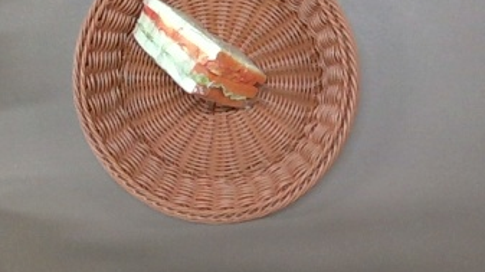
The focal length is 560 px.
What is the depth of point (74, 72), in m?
0.577
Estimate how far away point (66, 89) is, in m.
0.630
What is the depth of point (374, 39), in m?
0.616
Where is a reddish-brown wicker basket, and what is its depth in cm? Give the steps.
Pixel: (199, 160)
Endpoints: (74, 77), (357, 77)
Apparent size = 357 - 74 = 283 px
Physical size ≈ 29.3 cm
Distance from the camera = focal length * physical size / apparent size = 560 * 29.3 / 283 = 58.0 cm
